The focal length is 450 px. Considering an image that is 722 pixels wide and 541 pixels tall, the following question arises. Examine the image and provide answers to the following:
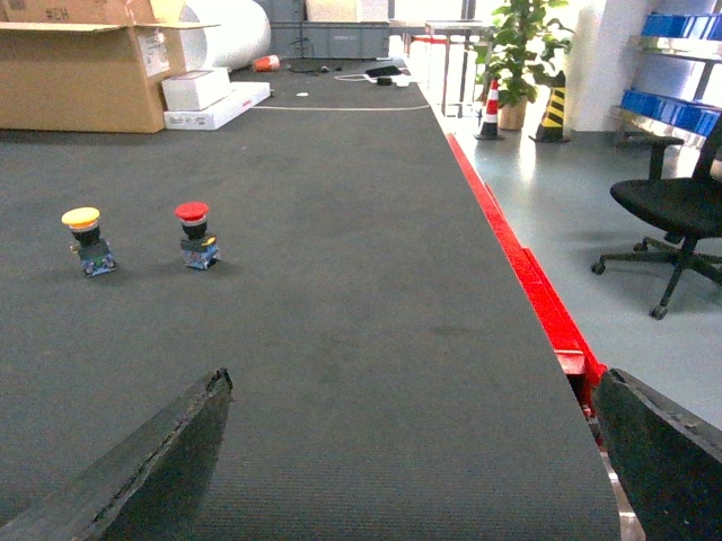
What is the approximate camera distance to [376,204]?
775 mm

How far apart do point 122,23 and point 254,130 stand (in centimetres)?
38.4

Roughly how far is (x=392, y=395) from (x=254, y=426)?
116mm

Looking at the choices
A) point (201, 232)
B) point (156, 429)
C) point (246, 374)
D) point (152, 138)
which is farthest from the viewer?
point (152, 138)

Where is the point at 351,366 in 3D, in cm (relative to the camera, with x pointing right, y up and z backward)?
(-1.7, -8.1, -42.0)

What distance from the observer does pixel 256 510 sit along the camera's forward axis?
0.314 m

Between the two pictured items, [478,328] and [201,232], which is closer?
[478,328]

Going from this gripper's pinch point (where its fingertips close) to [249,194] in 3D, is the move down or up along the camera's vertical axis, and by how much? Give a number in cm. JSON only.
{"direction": "up", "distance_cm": 17.5}

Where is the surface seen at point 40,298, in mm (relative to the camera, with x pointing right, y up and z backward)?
(-375, -22, -514)

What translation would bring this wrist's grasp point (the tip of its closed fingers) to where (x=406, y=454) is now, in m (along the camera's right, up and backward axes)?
(0.019, -0.110, -0.240)

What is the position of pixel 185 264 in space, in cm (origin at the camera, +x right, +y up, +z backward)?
(-23.7, 1.9, -58.4)

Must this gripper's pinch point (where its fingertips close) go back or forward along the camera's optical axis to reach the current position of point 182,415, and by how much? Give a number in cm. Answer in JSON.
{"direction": "back", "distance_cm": 2.0}

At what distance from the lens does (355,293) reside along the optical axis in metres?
0.531

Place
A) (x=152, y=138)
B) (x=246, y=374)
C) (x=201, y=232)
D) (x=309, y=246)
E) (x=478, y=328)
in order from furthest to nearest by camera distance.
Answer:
(x=152, y=138), (x=309, y=246), (x=201, y=232), (x=478, y=328), (x=246, y=374)

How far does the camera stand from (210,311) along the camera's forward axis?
0.494m

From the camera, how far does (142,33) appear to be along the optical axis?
108.9 cm

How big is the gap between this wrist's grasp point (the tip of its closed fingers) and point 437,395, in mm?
305

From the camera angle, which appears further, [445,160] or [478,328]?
[445,160]

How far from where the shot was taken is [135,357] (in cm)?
42.9

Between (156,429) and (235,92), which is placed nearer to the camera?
(156,429)

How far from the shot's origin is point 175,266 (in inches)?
22.74

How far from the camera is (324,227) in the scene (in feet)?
2.284

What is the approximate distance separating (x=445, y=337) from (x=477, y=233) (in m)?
0.268

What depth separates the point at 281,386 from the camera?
0.399 meters

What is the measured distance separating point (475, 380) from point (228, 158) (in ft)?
2.628

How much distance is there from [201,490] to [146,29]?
1.313 metres
